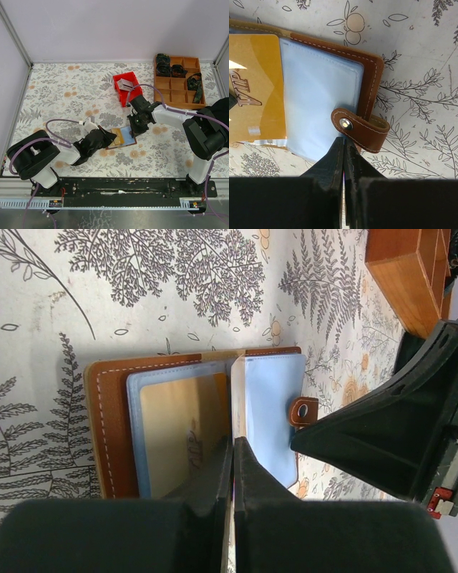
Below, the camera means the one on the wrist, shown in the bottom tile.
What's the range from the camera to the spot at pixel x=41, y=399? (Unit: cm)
10.5 cm
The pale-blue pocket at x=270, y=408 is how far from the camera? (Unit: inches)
7.6 in
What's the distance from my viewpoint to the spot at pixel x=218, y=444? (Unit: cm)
13.0 cm
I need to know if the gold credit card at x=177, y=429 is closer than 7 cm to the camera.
No
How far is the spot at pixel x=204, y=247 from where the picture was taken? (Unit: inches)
6.0 in
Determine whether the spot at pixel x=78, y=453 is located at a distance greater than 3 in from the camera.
Yes
